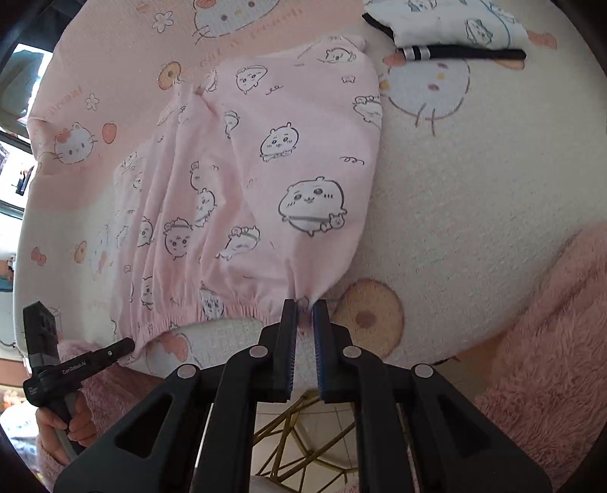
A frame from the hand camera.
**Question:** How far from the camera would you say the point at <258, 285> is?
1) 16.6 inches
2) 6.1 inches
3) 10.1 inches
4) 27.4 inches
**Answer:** 2

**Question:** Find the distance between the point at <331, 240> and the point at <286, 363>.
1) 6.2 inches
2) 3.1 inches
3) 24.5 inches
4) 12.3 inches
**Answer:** 2

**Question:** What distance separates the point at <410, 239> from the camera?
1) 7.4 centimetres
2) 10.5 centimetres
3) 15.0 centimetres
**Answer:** 3

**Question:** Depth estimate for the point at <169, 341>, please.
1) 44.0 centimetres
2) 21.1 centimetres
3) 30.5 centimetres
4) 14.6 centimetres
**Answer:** 2

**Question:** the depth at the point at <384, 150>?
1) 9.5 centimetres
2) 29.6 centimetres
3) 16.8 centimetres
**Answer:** 3

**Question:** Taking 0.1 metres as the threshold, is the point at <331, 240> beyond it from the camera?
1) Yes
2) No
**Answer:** 1

